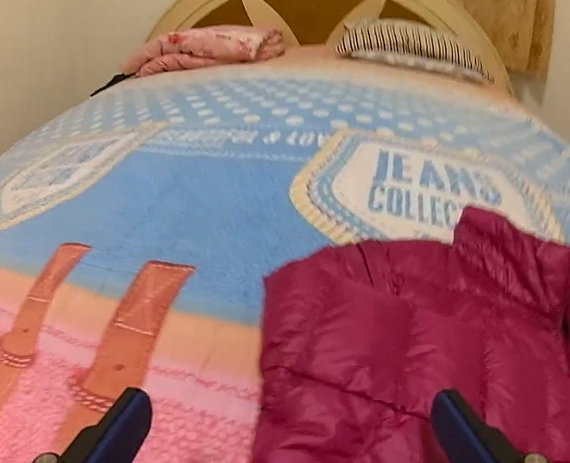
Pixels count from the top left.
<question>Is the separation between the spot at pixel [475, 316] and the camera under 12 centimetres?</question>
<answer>no</answer>
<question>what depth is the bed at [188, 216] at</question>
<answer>31.7 centimetres</answer>
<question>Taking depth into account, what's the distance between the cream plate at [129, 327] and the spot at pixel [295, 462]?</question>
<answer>I don't see any cream plate in this image.</answer>
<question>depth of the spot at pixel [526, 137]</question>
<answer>57.6 centimetres</answer>
